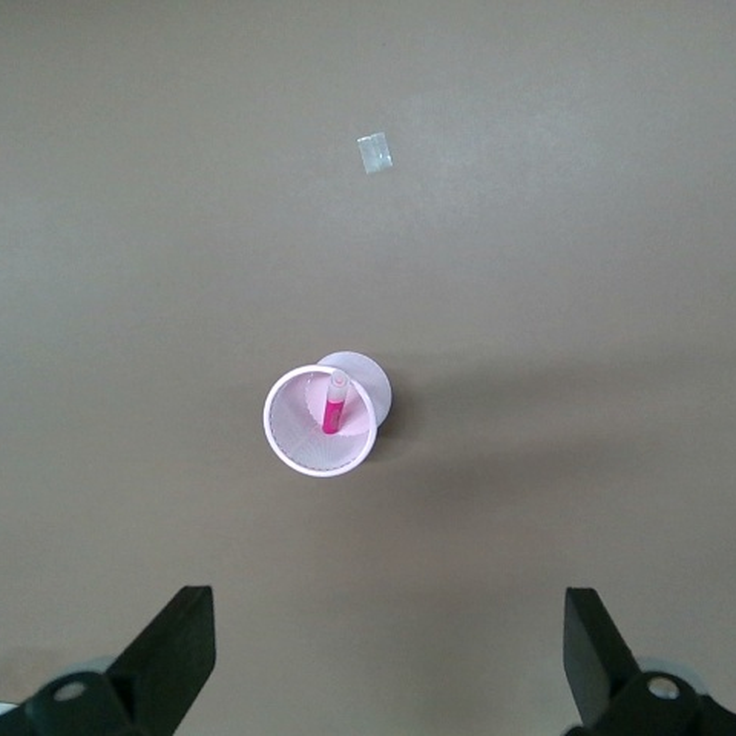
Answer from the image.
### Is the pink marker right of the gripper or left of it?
Pretty sure it's left.

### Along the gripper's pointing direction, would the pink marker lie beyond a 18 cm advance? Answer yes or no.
Yes

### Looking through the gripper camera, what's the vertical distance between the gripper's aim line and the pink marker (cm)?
Go 3.2 cm up.

